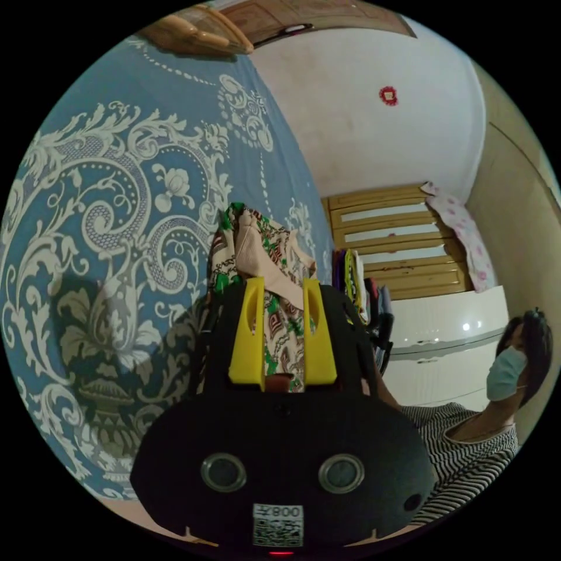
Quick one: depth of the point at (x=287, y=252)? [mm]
The point at (x=287, y=252) appears at a camera distance of 540 millimeters.
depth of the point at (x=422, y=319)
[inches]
The estimated depth of the point at (x=422, y=319) from the camera is 74.3 inches.
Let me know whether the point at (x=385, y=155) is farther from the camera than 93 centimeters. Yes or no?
Yes.
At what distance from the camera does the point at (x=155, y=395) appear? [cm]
The point at (x=155, y=395) lies at roughly 13.9 centimeters from the camera.
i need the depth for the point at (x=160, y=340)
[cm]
The estimated depth of the point at (x=160, y=340) from the camera is 16.5 centimeters.
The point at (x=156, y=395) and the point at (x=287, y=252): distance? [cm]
The point at (x=287, y=252) lies at a distance from the point at (x=156, y=395) of about 50.2 centimeters.
